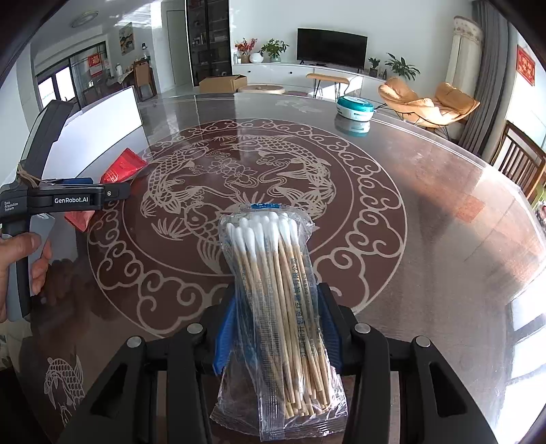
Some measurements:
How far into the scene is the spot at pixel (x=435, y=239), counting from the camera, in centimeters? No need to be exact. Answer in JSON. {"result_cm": 16}
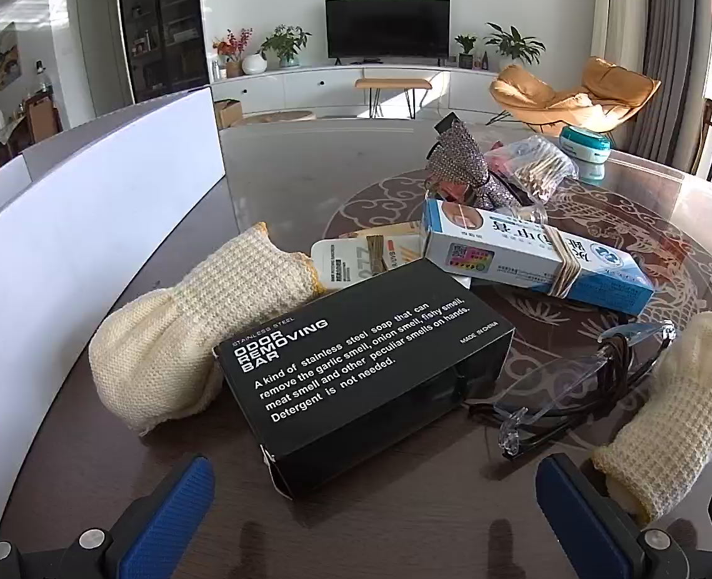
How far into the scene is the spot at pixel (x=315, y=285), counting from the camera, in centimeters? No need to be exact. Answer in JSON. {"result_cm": 20}
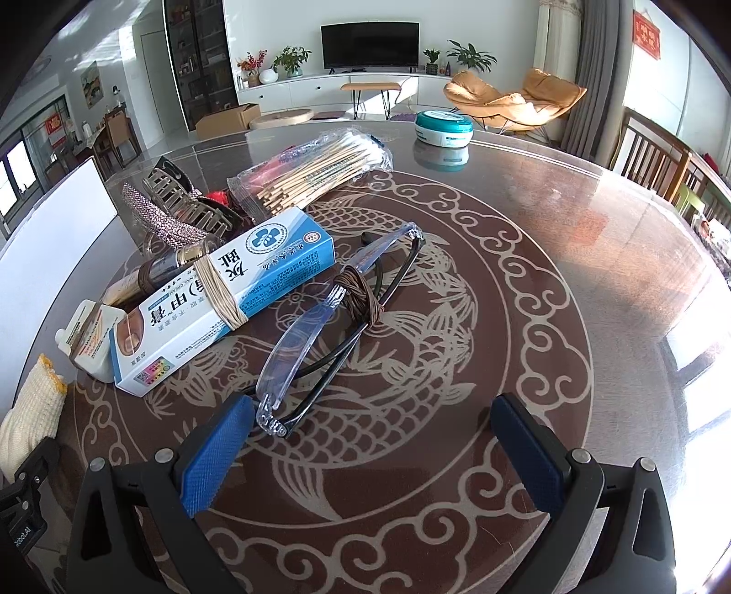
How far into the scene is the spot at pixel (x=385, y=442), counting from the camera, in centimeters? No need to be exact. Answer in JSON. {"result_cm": 11}
